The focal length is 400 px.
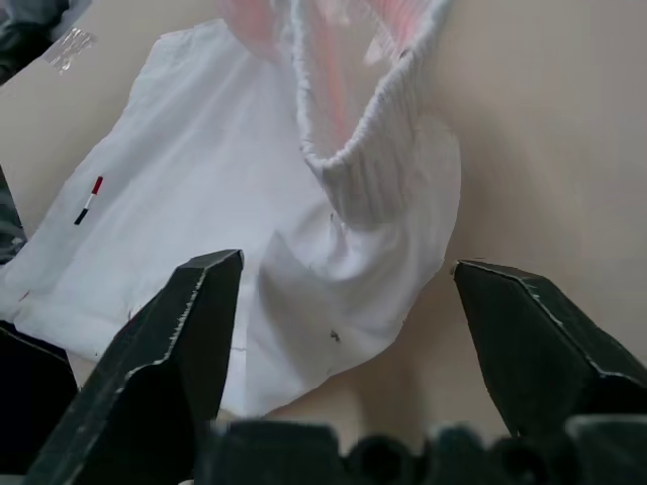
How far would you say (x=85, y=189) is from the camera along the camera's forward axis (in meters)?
0.290

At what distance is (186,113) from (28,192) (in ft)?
0.535

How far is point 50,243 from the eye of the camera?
0.266 m

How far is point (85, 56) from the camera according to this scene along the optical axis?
1.497 ft

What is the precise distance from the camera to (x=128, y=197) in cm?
26.6

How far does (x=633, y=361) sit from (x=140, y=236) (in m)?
0.238

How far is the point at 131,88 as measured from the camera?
13.72 inches

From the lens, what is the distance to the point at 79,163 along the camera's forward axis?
320 mm

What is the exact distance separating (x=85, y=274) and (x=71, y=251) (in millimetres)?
28

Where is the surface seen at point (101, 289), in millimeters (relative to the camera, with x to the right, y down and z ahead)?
(-123, 29, 225)

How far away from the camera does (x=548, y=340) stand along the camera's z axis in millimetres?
65

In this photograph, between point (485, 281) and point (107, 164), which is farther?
point (107, 164)

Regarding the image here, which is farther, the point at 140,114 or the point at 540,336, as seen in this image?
the point at 140,114

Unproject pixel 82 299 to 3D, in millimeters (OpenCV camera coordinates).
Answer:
(-135, 35, 226)

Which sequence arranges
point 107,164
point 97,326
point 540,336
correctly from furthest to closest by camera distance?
point 107,164
point 97,326
point 540,336

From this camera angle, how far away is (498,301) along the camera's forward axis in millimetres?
80

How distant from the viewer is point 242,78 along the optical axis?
10.67 inches

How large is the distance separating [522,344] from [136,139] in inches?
11.78

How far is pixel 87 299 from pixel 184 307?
19.5cm

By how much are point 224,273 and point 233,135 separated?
0.188 meters

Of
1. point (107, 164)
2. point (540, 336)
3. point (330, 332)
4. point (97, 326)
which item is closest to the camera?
point (540, 336)

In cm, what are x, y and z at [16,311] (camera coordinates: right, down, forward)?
(-17.6, 4.3, 23.0)
